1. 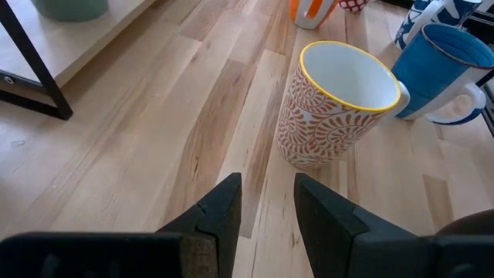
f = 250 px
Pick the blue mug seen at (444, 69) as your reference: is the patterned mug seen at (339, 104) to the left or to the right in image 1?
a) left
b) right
a
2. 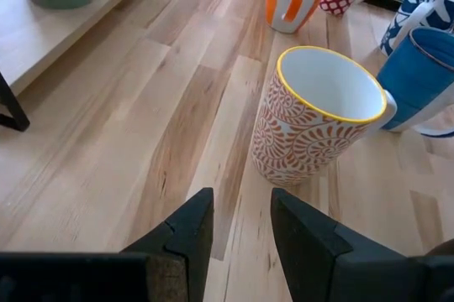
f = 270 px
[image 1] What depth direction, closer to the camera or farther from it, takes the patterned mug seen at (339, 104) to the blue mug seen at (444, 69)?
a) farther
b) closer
a
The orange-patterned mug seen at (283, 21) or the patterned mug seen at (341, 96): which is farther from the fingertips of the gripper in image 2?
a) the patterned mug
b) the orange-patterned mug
b
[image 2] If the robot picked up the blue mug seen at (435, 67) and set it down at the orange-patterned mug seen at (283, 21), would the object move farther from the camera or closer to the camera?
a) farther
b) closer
a
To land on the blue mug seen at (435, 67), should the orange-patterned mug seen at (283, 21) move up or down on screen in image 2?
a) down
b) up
a
